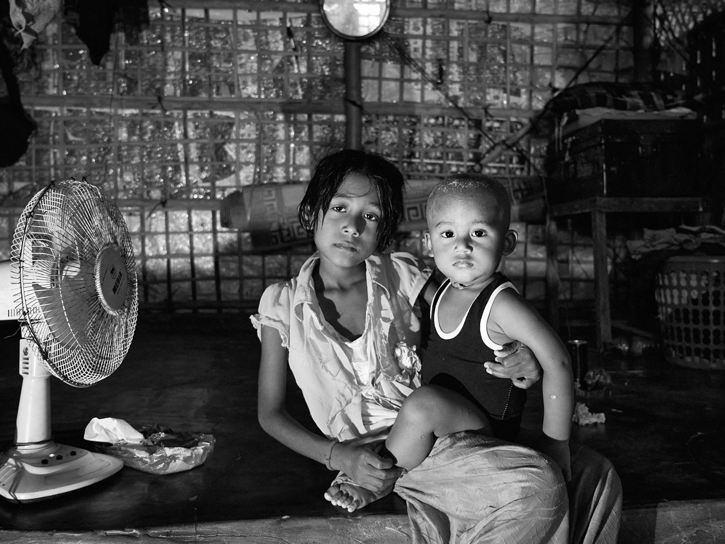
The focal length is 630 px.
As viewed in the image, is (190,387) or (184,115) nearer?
(190,387)

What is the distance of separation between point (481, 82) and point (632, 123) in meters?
1.73

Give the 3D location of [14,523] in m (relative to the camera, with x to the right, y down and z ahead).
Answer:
(-0.90, 0.65, 1.63)

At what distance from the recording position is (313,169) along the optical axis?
5.39 metres

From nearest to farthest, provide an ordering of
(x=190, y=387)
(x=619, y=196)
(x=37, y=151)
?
(x=190, y=387), (x=619, y=196), (x=37, y=151)

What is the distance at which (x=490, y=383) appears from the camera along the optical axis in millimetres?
1648

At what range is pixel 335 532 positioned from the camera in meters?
1.66

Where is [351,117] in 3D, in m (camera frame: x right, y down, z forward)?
(-0.09, -1.30, 5.26)

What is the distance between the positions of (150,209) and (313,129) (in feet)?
5.12

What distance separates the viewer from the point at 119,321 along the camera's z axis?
70.2 inches

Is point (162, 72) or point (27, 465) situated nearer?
point (27, 465)

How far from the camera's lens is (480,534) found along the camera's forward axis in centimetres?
149

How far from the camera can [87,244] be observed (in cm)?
165

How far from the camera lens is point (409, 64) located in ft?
17.6

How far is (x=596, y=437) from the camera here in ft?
7.73

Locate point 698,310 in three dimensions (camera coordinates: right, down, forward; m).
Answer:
(1.98, 0.23, 3.69)

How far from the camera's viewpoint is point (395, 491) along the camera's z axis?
5.79 ft

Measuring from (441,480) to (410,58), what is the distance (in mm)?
4415

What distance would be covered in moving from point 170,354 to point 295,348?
2.64m

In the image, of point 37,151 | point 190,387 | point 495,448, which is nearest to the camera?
point 495,448

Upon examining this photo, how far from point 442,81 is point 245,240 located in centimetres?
219

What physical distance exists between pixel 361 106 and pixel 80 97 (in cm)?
233
